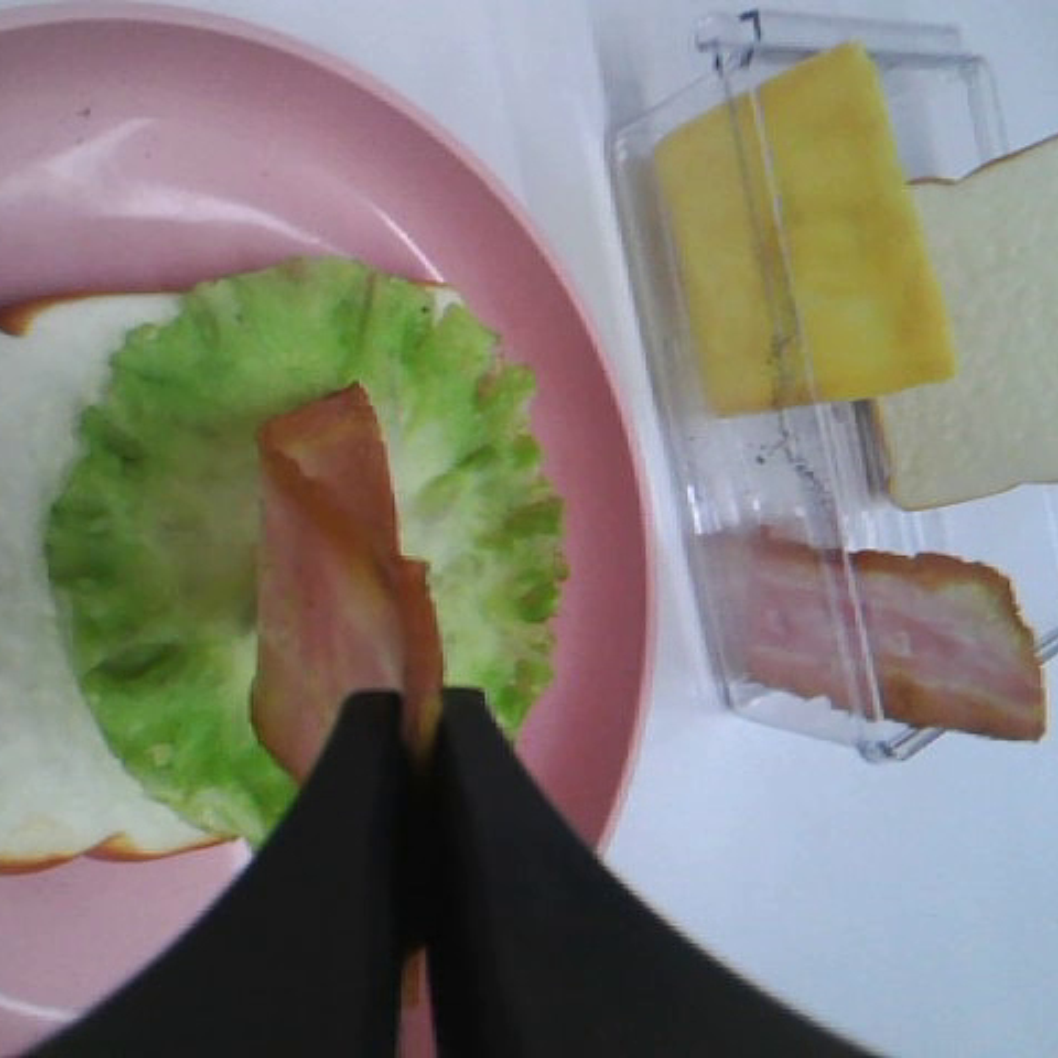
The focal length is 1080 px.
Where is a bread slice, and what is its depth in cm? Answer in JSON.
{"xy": [1021, 230], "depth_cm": 32.8}
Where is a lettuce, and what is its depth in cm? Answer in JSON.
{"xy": [155, 519], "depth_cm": 18.8}
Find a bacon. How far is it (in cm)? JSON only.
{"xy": [948, 638], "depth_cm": 25.1}
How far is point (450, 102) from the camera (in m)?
0.278
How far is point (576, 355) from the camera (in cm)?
25.3
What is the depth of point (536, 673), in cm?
24.2
